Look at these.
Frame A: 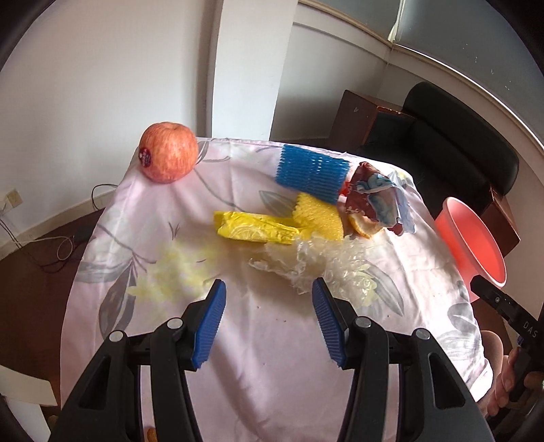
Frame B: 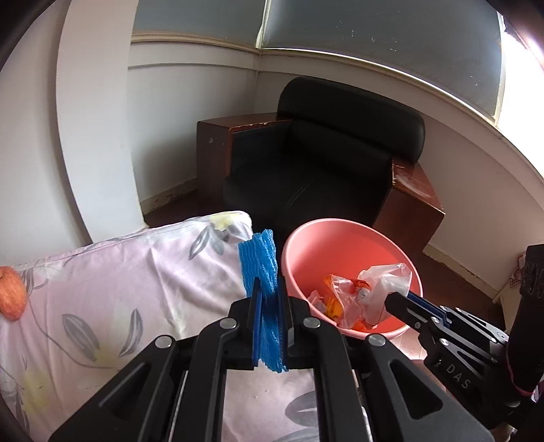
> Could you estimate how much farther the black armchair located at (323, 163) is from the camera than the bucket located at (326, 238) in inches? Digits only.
23.3
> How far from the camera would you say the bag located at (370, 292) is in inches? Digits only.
6.0
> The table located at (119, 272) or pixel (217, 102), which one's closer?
table located at (119, 272)
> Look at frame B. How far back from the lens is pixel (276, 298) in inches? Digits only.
4.3
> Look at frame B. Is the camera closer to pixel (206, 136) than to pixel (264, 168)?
yes
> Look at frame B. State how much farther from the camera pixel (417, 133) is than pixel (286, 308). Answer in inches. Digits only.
25.4
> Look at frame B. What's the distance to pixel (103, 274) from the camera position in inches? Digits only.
8.9
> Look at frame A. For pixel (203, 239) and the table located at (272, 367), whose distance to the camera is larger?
pixel (203, 239)
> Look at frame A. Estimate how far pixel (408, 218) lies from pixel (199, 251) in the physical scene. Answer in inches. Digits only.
9.0
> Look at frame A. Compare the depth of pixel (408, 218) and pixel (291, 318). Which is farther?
pixel (408, 218)
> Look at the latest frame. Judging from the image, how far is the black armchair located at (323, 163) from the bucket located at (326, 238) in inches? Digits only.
27.5
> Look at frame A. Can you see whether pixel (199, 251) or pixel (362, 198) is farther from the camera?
pixel (362, 198)
